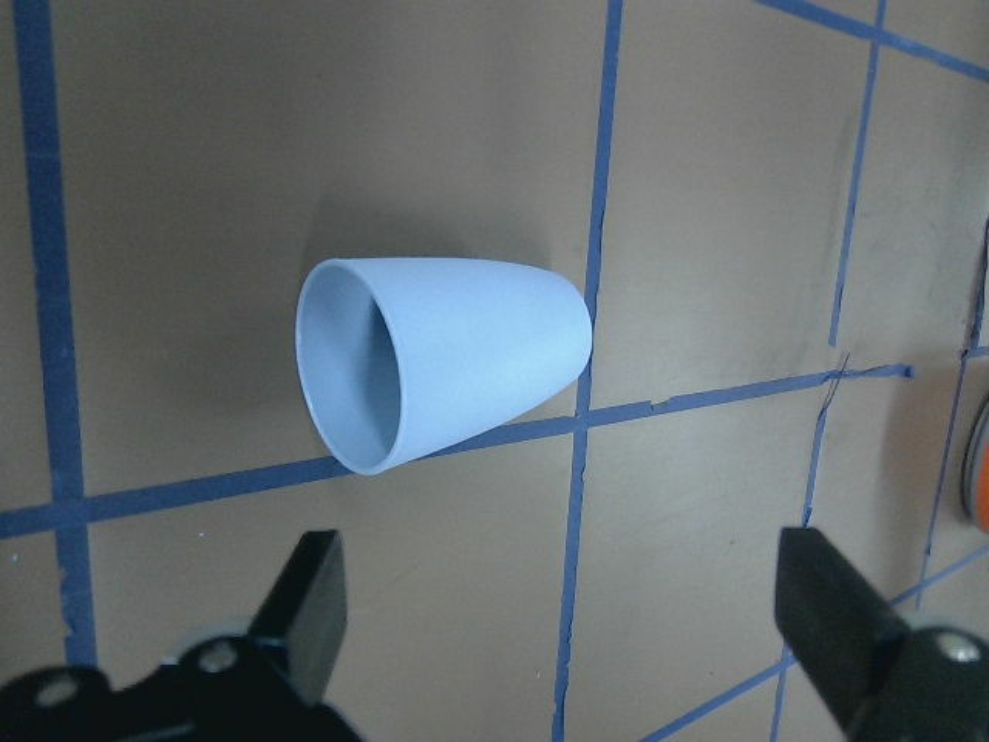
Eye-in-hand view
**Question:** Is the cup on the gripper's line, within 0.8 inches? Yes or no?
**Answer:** no

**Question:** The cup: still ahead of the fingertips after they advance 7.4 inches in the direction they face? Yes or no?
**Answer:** no

